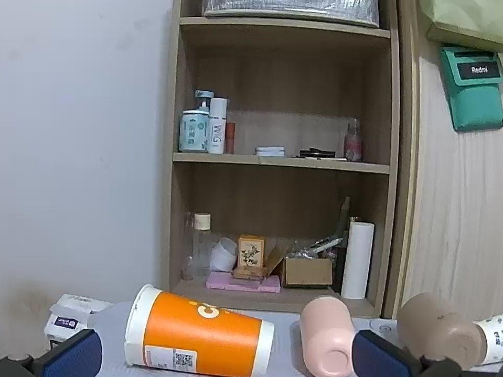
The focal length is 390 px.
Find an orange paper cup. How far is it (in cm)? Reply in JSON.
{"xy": [172, 331], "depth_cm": 35.6}
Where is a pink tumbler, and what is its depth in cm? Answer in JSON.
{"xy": [327, 329], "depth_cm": 37.2}
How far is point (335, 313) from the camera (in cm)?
40.5
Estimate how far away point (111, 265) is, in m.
1.230
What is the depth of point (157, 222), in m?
1.187
